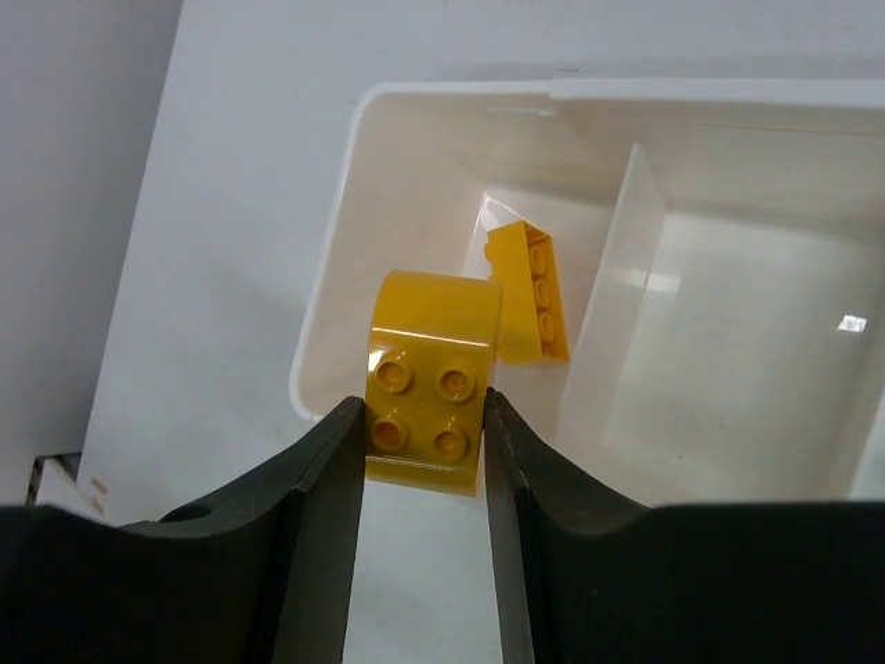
> Judging by the image, how wide do you think the yellow lego located at (434, 321) is? Measure in centimeters. Leave out the unit.
2.9
> What size is the yellow lego located at (434, 321) along its longest edge? Measure in centimeters. Leave out the unit.
5.6
> For this image, determine the depth of the yellow lego located at (434, 321). Measure in centimeters. Leave out the unit.
13.8
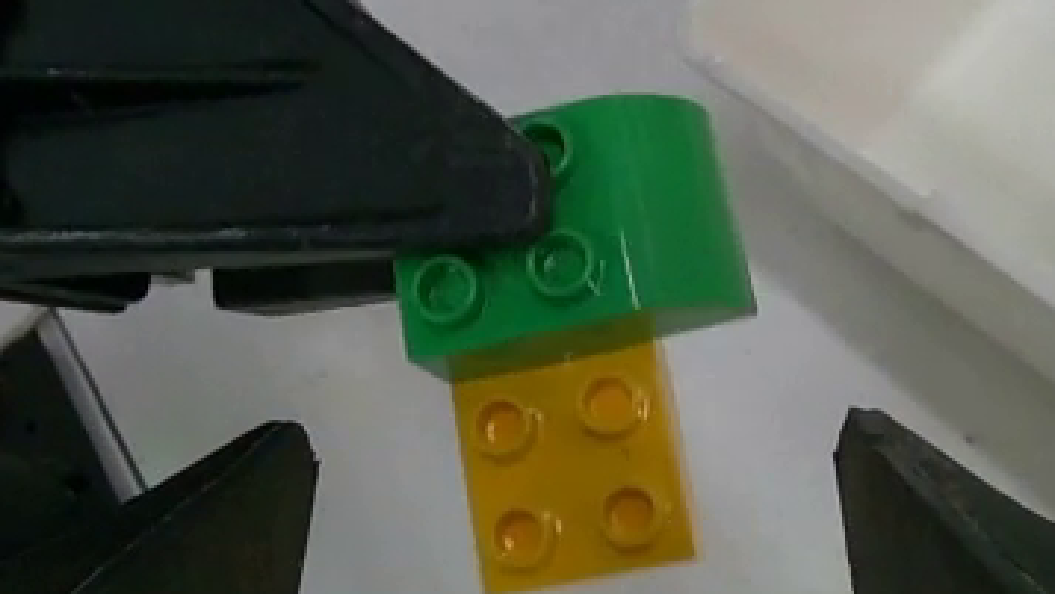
> For this image, determine the depth of the green brick located at (639, 255). Measure in centimeters. Leave out the unit.
15.4
